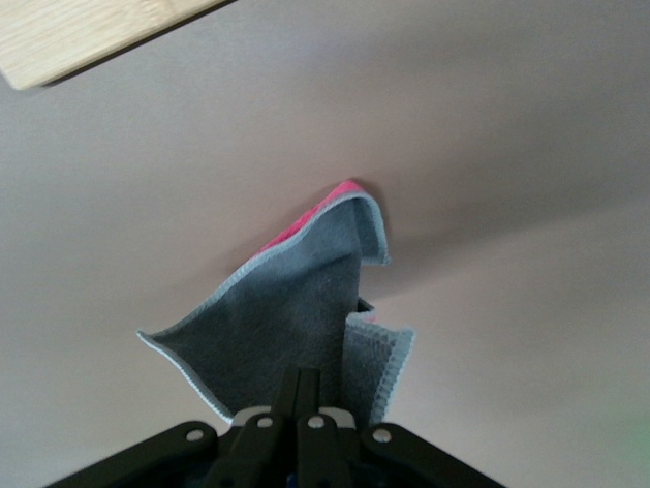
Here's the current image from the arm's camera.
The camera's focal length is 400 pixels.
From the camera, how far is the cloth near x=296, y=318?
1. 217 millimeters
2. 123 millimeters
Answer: 1
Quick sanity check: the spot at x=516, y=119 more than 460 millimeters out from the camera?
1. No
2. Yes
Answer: 1
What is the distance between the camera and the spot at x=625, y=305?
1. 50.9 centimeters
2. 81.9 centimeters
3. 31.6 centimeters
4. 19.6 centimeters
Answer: 3
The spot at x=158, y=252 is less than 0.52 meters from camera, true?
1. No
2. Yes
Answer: 2
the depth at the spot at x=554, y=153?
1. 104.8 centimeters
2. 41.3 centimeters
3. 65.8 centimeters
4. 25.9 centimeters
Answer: 4
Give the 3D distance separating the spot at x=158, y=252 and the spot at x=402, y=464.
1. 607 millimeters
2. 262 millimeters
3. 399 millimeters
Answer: 2
